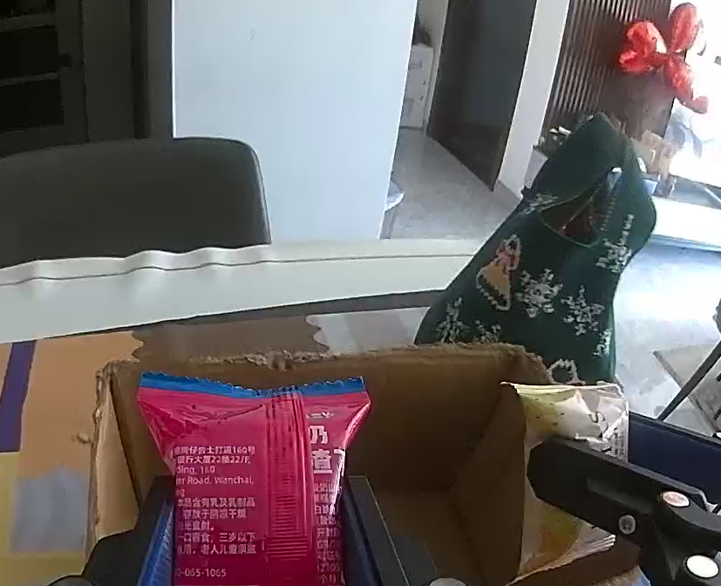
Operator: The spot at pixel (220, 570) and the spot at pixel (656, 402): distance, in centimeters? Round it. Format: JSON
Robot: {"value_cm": 197}
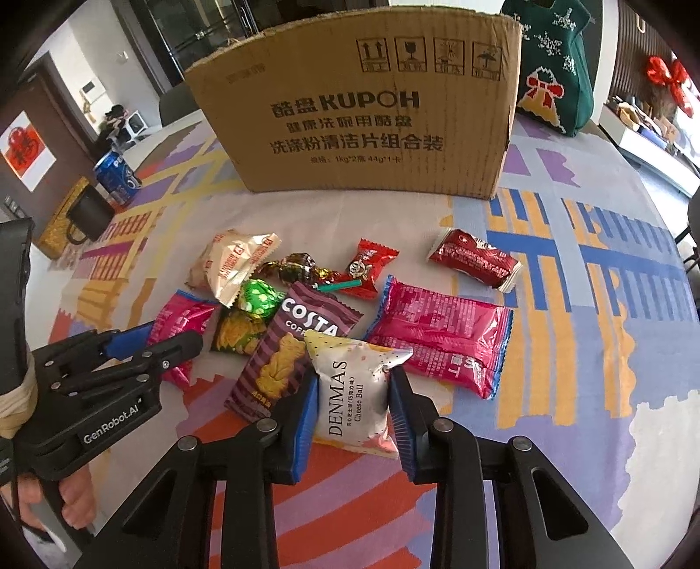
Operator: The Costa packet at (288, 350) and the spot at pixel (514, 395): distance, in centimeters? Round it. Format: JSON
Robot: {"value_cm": 13}
